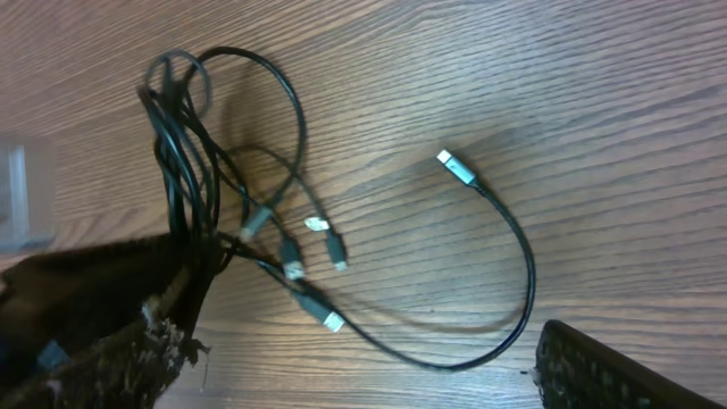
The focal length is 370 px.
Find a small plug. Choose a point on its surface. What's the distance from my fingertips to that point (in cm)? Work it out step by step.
Where the fingertips would meet: pixel (359, 338), depth ≈ 9.5 cm
Small plug: pixel (293, 270), depth ≈ 31.1 cm
Forward = object depth - fingertip depth = 31.1 - 9.5 = 21.6 cm
Right of the fingertips ≈ -5.6 cm
Down from the fingertips ≈ 2.3 cm
Straight-line distance = sqrt(forward^2 + right^2 + down^2) = sqrt(21.6^2 + (-5.6)^2 + 2.3^2) = 22.4 cm
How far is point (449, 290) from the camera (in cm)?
27.3
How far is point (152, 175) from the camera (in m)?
0.339
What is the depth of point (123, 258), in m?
0.191
